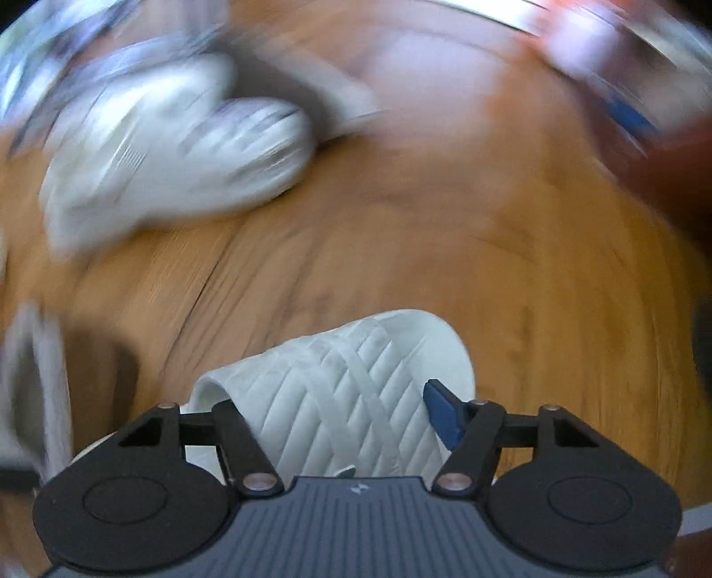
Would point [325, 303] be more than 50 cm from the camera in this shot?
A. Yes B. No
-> B
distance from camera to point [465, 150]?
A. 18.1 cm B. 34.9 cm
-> B
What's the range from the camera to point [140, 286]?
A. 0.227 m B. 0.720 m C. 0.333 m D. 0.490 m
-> A
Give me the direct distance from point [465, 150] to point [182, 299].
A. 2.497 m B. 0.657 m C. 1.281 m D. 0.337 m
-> D
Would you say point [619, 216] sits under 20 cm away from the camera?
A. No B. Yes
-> A
